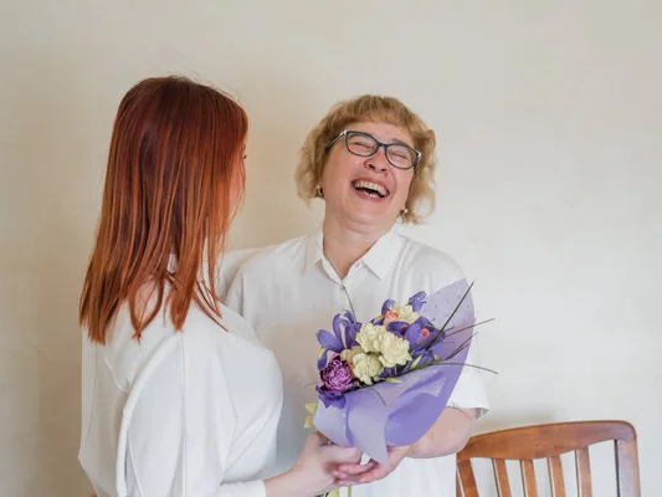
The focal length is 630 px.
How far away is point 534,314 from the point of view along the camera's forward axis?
6.86 feet

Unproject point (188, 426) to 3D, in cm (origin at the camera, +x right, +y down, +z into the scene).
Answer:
(-24, 30, 105)

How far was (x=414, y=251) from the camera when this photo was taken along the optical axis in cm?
159

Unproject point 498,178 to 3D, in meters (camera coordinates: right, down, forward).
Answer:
(0.56, -0.24, 2.10)

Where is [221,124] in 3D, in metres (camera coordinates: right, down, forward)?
(-0.20, -0.23, 1.15)

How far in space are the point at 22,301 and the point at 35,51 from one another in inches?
31.4

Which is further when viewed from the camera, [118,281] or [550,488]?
[550,488]

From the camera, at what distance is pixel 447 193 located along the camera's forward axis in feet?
6.89

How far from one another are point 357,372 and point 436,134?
1.22 m

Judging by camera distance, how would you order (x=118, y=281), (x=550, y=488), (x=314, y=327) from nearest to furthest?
(x=118, y=281)
(x=314, y=327)
(x=550, y=488)

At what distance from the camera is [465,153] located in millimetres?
2103

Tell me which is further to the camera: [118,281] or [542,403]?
[542,403]

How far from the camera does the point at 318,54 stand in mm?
2097

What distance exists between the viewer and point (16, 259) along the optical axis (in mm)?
2011

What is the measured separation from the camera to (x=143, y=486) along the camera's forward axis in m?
1.04

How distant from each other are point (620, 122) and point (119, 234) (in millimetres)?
1725

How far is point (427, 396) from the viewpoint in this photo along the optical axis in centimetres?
113

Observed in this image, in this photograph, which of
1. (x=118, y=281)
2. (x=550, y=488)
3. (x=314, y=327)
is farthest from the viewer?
(x=550, y=488)

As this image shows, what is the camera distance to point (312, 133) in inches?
68.9

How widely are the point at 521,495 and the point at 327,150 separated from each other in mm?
1350

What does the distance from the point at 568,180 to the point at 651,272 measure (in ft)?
1.37

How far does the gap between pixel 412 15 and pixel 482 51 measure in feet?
0.86

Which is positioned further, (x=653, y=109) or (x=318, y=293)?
(x=653, y=109)
